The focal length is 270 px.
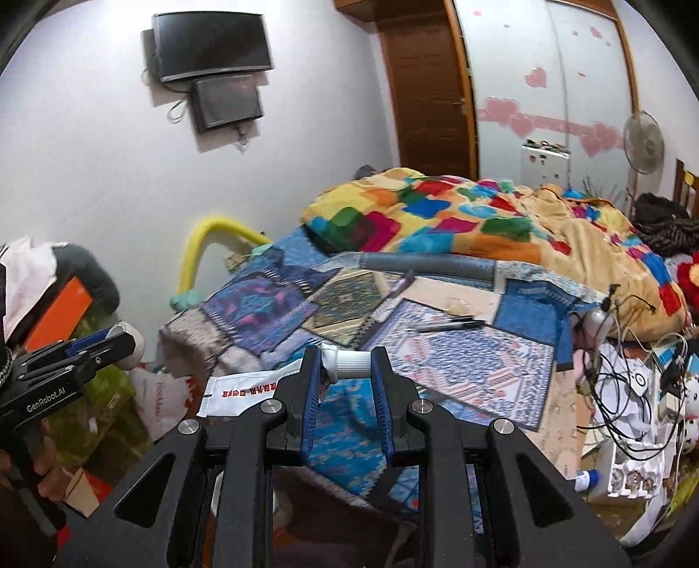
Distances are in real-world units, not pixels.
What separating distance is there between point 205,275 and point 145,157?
0.664m

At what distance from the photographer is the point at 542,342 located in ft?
1.214

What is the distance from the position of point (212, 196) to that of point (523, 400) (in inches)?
55.67

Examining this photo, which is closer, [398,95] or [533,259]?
[533,259]

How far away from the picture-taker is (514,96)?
128.7 cm

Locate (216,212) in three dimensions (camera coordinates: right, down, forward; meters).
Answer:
(-0.637, -0.392, 1.228)

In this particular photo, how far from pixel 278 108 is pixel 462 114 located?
1.829 m

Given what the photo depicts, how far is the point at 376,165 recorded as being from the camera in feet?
8.306

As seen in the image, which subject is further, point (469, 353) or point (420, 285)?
point (420, 285)

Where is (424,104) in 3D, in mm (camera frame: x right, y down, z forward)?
(849, -1896, 2194)

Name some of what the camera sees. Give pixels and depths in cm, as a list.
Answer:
- tube [262, 389]: 12.8 cm

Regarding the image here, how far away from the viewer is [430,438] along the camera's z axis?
0.064 m

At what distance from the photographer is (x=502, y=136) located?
154.3cm

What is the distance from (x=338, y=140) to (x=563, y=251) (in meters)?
1.868

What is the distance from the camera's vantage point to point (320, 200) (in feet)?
3.154

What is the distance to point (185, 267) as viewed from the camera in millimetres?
1120

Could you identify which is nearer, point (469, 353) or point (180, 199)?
point (469, 353)

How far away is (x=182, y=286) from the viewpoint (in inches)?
43.97
